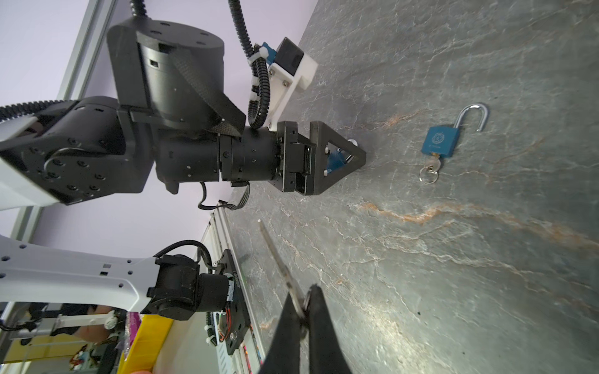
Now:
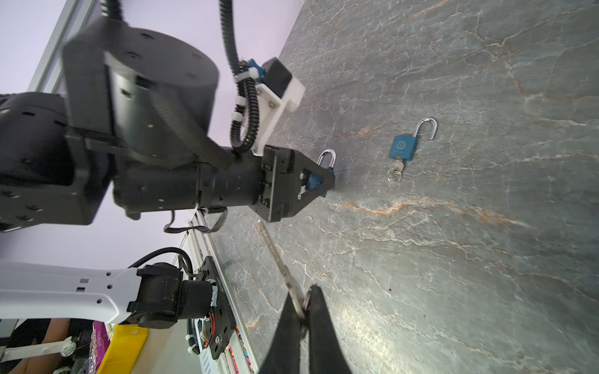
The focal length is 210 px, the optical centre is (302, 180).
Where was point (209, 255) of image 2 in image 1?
[227, 248]
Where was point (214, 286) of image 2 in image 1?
[231, 281]
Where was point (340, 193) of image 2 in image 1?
[362, 193]
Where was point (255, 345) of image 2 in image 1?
[267, 348]
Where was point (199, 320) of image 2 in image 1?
[217, 313]
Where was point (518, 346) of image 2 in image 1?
out of view
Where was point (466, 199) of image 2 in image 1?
[529, 210]
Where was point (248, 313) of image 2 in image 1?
[262, 313]
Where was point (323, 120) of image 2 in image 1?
[345, 110]
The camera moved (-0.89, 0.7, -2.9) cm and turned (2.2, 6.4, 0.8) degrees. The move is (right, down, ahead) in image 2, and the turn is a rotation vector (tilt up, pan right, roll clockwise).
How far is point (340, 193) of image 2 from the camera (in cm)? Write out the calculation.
Match in image 1: (362, 193)
Lens distortion: small
Corrected for the turn = (362, 193) rotated by (-2.2, -6.4, -0.8) degrees = (338, 200)
Shift in y = 200 - 193 = 7 px, too small to triangulate
Estimated depth: about 29.0 cm
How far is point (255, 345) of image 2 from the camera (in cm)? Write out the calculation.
Match in image 1: (267, 348)
Lens distortion: small, but non-square pixels can throw off triangulation
Estimated depth: about 31.5 cm
